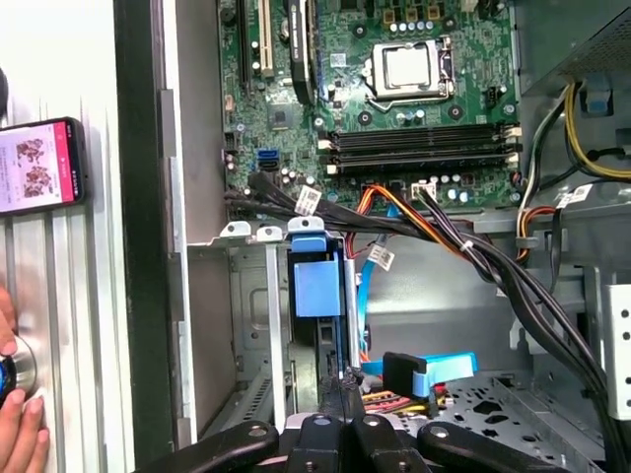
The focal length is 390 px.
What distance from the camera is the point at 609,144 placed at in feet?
1.06

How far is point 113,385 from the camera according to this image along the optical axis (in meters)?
0.35

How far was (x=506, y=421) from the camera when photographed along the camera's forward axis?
26.3 cm

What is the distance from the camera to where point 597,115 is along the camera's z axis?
0.33m

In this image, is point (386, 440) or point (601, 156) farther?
point (601, 156)

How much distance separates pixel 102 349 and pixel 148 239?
0.789 ft

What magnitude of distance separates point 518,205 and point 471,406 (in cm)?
16.4

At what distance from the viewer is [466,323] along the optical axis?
0.34 m

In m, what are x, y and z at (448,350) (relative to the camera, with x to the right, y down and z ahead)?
(0.116, 0.094, 0.337)

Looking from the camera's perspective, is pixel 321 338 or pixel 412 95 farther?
pixel 412 95

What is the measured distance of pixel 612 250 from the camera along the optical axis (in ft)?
0.71

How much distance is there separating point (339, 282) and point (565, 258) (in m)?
0.17

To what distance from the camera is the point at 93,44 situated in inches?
14.17

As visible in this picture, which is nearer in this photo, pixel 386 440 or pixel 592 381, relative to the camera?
pixel 386 440

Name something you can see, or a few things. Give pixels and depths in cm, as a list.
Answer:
- phone screen [37,165]: 34.7 cm

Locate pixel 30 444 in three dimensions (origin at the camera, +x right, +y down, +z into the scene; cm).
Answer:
(-24.9, 17.8, 33.9)

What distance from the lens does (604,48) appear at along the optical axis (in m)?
0.25

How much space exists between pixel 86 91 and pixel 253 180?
0.669ft
